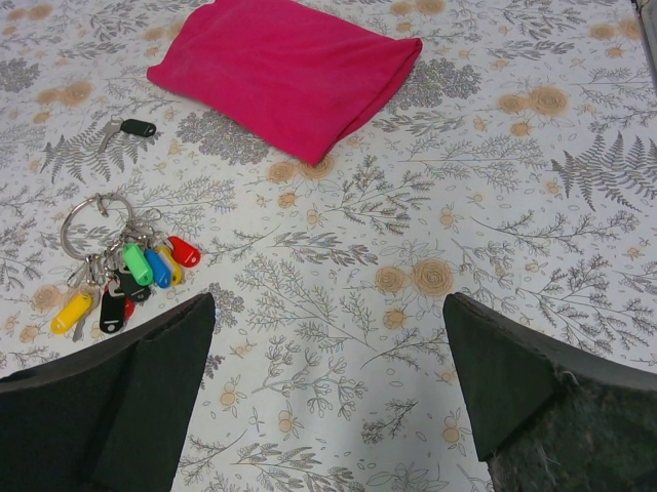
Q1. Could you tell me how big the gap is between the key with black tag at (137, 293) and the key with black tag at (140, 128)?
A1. Approximately 18cm.

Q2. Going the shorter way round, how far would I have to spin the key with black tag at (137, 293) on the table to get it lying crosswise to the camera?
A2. Approximately 42 degrees.

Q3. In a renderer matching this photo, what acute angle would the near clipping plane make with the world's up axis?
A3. Approximately 64 degrees.

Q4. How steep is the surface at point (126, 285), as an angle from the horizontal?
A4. Approximately 6 degrees.

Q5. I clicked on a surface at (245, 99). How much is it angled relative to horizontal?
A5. Approximately 7 degrees.

